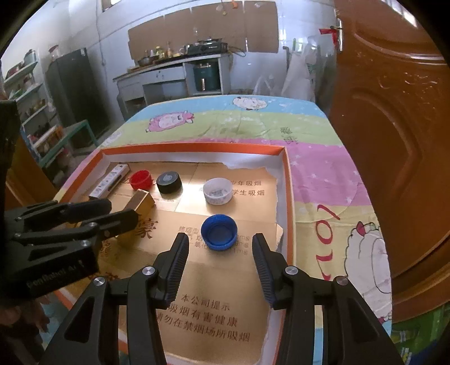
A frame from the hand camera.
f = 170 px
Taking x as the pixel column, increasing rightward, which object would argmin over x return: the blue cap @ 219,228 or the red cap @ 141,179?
The red cap
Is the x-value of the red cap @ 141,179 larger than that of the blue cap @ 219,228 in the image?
No
